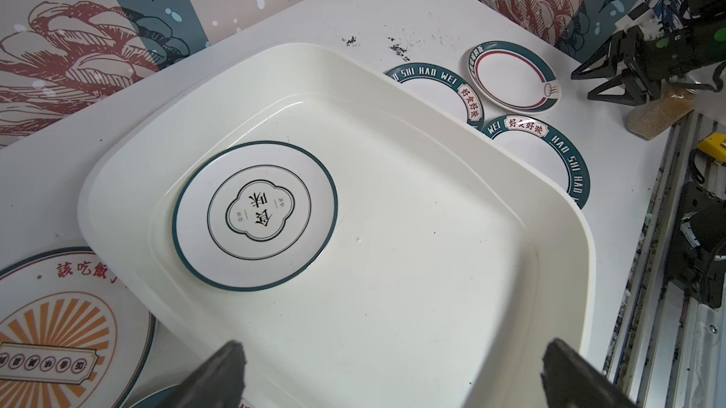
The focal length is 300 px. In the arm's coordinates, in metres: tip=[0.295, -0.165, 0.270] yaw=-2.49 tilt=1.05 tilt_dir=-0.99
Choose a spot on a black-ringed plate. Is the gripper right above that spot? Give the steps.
Black-ringed plate: at (254, 216)
Going straight down, the gripper lands at: (357, 383)
Error right in the image ~ -0.132 m
Error up in the image ~ 0.160 m
Image right, in the arm's axes = (cos(yaw), sin(yaw)) = (cos(-2.49), sin(-2.49)) = (-0.795, -0.606)
Image up, in the arm's axes = (-sin(yaw), cos(yaw)) = (0.606, -0.795)
Move = error right * image right + error up * image up = -0.132 * (-0.795, -0.606) + 0.160 * (0.606, -0.795) = (0.202, -0.047) m
Target = tip + move = (0.295, -0.165) + (0.202, -0.047) = (0.497, -0.212) m
Length of the move = sqrt(0.202**2 + (-0.047)**2) = 0.207 m
Lined up (within 0.02 m)? 0.207 >= 0.02, so no
